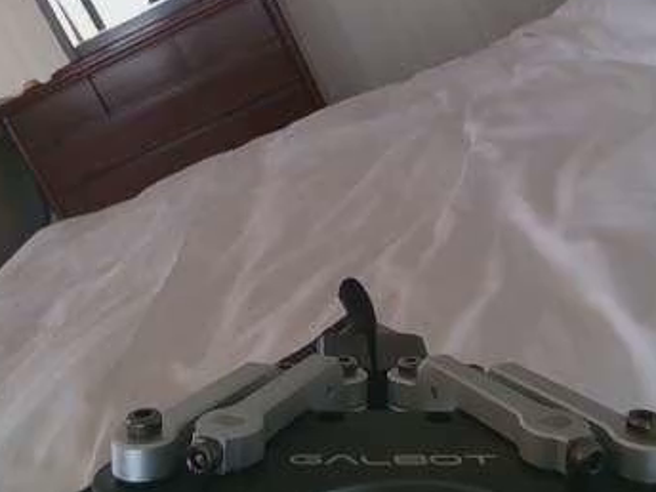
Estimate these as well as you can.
### Can you tell how far the spot at pixel (x=309, y=39) is from the camera?
Options: 7.3 feet | 10.5 feet
10.5 feet

### how far is the spot at pixel (x=285, y=4) from the spot at pixel (x=529, y=48) in real life
Options: 7.1 feet | 1.5 feet | 3.3 feet
7.1 feet

### Looking at this photo, what's the depth of the spot at pixel (x=164, y=357)?
Options: 1.3 feet | 2.2 feet
2.2 feet

### Check whether the distance from the camera to the spot at pixel (x=559, y=206) is below 0.94 feet.
Options: No | Yes
No

### The spot at pixel (x=41, y=14) vs the spot at pixel (x=220, y=29): is the first one farther from the camera?
Options: No | Yes
Yes

### Between the spot at pixel (x=529, y=48) and the spot at pixel (x=285, y=4), which is nearer the lens?
Options: the spot at pixel (x=285, y=4) | the spot at pixel (x=529, y=48)
the spot at pixel (x=529, y=48)

### What distance separates the spot at pixel (x=559, y=206) from the spot at pixel (x=309, y=39)?
Options: 9.0 feet | 16.6 feet
9.0 feet

